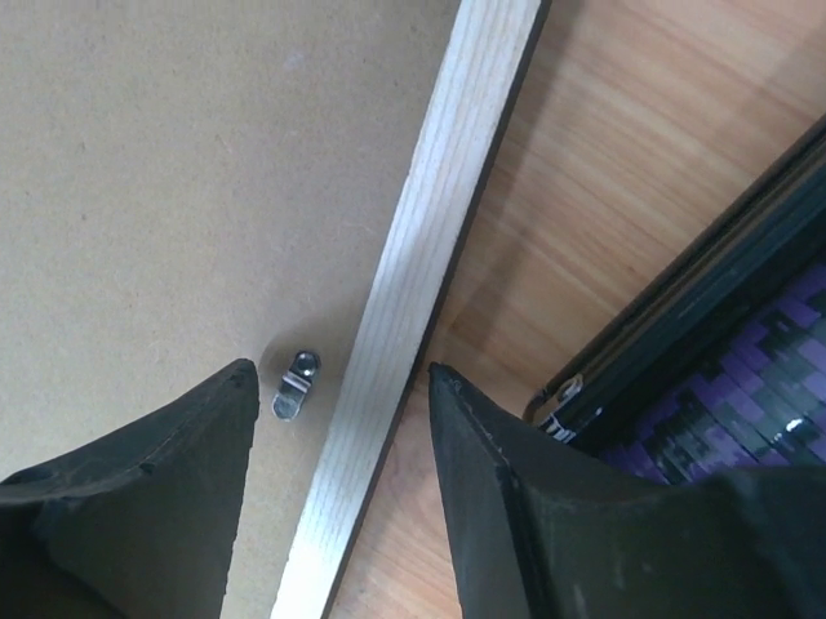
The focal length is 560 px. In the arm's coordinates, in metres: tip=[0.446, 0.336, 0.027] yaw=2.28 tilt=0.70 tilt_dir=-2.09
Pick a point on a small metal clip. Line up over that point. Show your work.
Small metal clip: pixel (302, 370)
Where the gripper would land: (345, 373)
Error right in the image: about -0.013 m
Error up in the image: about -0.002 m
Image right, in the arm's axes = (cos(yaw), sin(yaw)) = (cos(2.28), sin(2.28)) = (-0.651, 0.759)
Image up, in the arm's axes = (-sin(yaw), cos(yaw)) = (-0.759, -0.651)
Move = error right * image right + error up * image up = -0.013 * (-0.651, 0.759) + (-0.002) * (-0.759, -0.651) = (0.010, -0.009) m
Target = tip + move = (0.446, 0.336) + (0.010, -0.009) = (0.456, 0.327) m
Distance to move = sqrt(0.010^2 + (-0.009)^2) = 0.013 m
Already lined up (within 0.02 m)? 0.013 < 0.02, so yes
